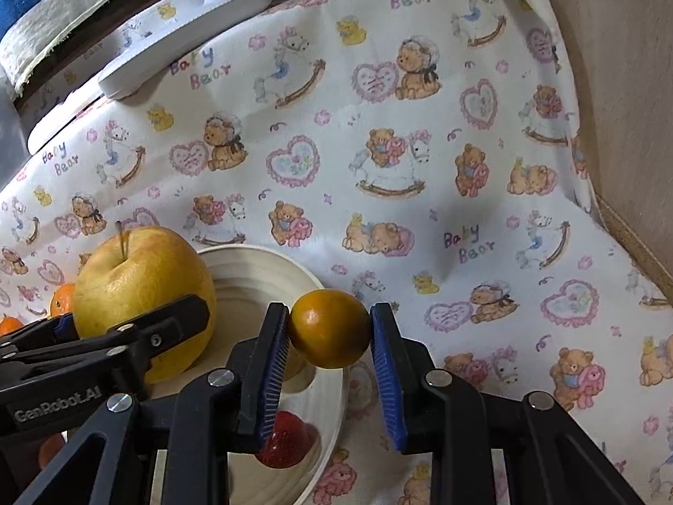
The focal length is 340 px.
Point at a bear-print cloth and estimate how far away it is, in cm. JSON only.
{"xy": [386, 133], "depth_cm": 20.2}
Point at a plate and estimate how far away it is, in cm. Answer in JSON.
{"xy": [252, 277], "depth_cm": 21.0}
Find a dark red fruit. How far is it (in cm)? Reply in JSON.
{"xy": [290, 441], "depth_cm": 12.2}
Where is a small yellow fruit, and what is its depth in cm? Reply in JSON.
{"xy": [330, 330], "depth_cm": 10.4}
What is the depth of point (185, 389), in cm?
7.0
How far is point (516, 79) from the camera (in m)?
0.195
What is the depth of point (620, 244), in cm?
16.2
